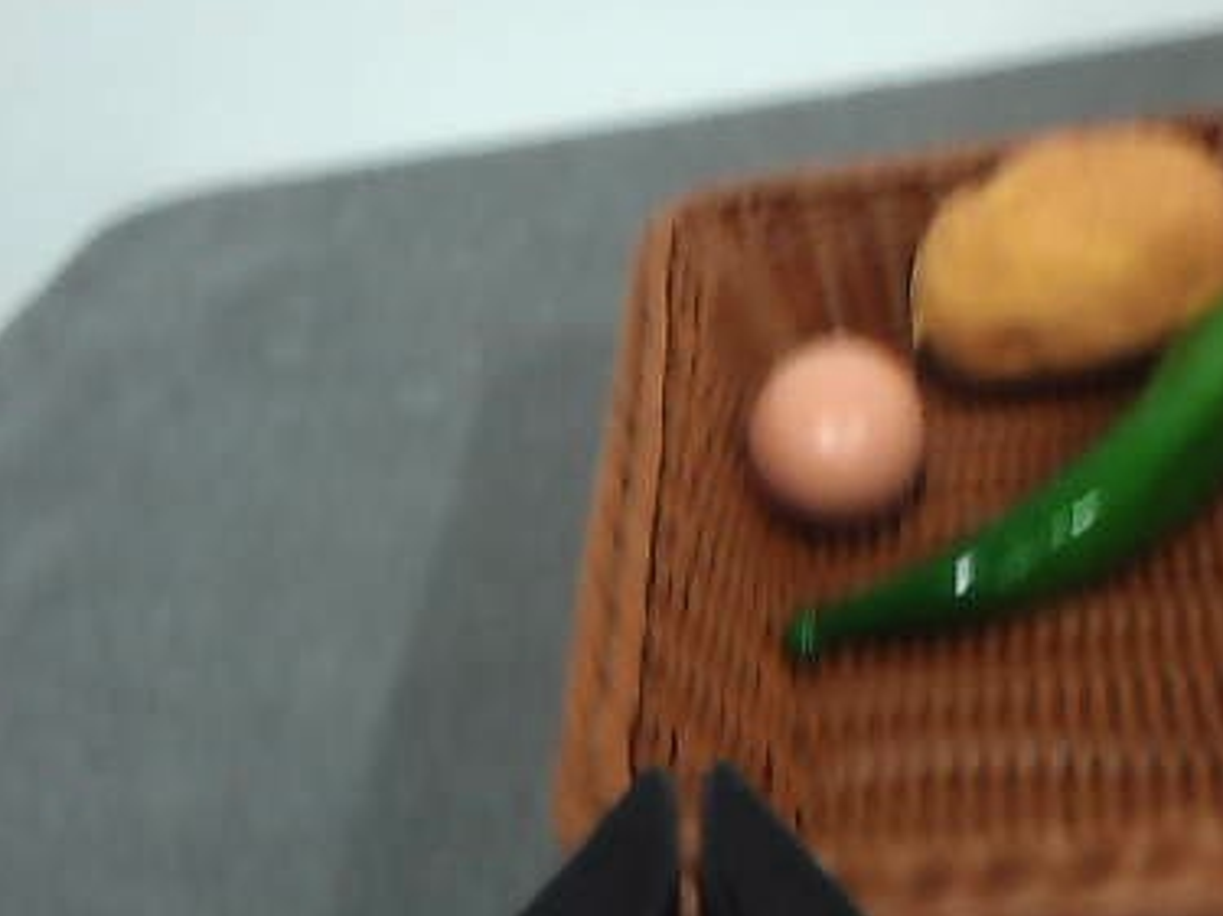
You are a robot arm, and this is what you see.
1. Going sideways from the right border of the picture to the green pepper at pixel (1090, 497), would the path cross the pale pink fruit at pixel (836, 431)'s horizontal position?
no
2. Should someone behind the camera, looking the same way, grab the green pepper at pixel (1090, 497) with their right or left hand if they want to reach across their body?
left
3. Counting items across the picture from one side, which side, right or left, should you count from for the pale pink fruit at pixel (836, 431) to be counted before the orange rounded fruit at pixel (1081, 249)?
left
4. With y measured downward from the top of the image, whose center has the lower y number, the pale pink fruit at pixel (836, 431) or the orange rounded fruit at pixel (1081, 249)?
the orange rounded fruit
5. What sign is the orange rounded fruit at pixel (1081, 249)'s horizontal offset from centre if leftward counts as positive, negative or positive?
negative
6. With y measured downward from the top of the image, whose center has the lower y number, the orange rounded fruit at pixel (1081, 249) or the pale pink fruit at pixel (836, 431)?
the orange rounded fruit
